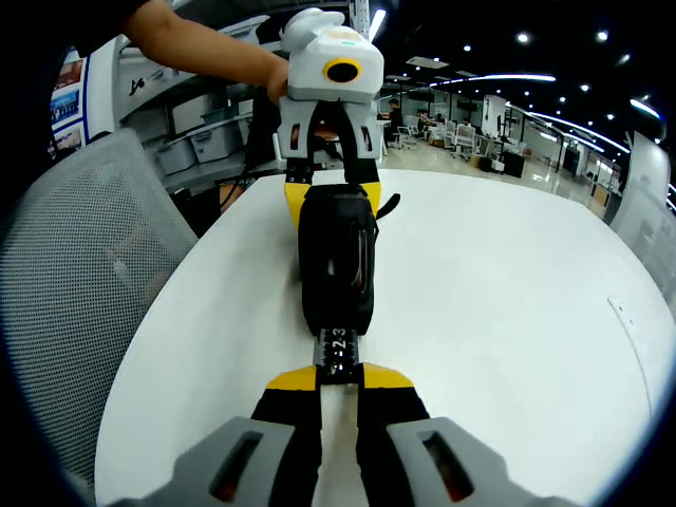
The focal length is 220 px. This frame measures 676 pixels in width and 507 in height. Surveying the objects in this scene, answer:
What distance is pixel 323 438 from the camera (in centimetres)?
9.5

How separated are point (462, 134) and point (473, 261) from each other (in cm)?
508.0

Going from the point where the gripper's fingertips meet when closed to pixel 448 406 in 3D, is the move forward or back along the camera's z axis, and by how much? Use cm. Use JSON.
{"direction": "back", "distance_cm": 2.1}

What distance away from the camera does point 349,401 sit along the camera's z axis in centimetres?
11.3

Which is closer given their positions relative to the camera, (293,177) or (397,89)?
(293,177)

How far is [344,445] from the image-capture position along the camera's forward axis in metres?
0.092

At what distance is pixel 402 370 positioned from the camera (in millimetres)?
128

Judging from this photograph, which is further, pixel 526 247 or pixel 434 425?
pixel 526 247

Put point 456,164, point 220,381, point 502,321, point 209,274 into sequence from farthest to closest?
point 456,164 → point 209,274 → point 502,321 → point 220,381

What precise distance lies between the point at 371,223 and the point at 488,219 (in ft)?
0.893

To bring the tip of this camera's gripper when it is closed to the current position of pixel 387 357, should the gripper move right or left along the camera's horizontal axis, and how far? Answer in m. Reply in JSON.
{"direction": "right", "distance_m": 0.026}

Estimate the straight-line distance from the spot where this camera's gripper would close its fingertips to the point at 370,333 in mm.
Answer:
34

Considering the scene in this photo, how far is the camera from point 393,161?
3434mm

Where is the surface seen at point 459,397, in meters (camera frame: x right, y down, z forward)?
(0.074, 0.086, 0.107)

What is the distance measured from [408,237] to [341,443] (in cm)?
21.8

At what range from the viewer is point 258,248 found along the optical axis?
0.242m

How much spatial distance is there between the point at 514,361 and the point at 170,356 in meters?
0.268

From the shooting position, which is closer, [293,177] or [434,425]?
[434,425]

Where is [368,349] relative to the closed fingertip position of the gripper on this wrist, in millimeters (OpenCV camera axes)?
(14, -2, 18)

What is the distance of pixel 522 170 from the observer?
324.4 centimetres

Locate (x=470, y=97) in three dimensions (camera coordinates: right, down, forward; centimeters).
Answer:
(340.1, -433.7, 397.9)

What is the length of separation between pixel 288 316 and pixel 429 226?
20.6 centimetres

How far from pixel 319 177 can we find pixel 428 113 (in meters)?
5.996

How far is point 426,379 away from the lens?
121 millimetres

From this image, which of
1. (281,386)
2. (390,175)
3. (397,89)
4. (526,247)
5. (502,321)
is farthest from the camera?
(397,89)

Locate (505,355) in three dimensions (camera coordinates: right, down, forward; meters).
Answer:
(0.123, 0.071, 0.124)

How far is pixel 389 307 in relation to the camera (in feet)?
0.560
